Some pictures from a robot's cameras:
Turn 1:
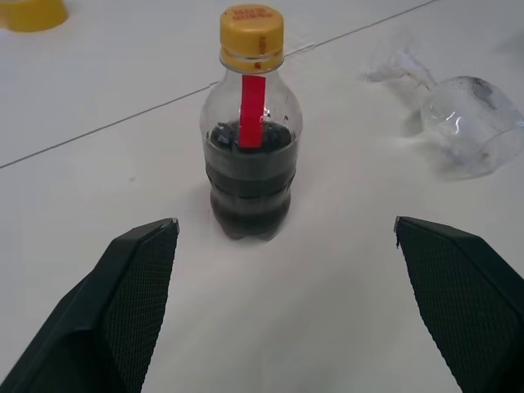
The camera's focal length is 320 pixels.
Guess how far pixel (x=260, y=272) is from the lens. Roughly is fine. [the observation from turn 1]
Around 24 cm.

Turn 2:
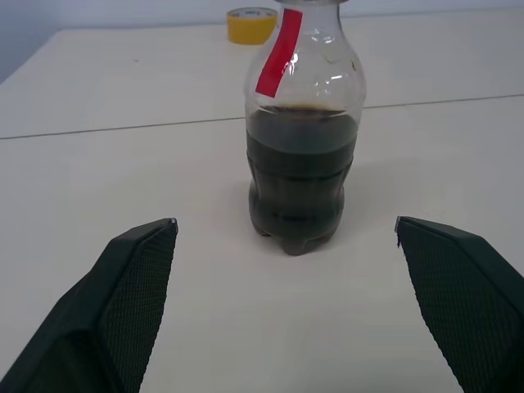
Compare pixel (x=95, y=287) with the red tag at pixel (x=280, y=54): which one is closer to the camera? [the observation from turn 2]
Pixel (x=95, y=287).

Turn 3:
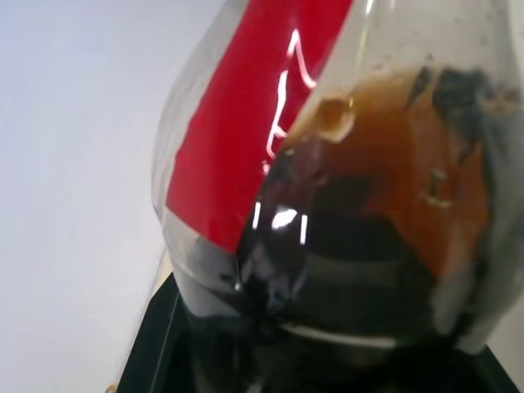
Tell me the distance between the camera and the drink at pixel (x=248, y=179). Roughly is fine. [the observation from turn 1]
Around 19 cm.

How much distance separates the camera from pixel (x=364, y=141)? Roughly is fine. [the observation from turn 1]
Around 32 cm.

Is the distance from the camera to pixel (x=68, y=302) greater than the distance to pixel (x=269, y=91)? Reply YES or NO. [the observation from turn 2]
NO.

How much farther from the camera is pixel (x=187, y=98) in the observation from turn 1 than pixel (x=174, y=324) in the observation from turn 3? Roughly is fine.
30 cm.

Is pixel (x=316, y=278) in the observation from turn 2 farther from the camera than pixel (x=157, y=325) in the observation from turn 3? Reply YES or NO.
YES.

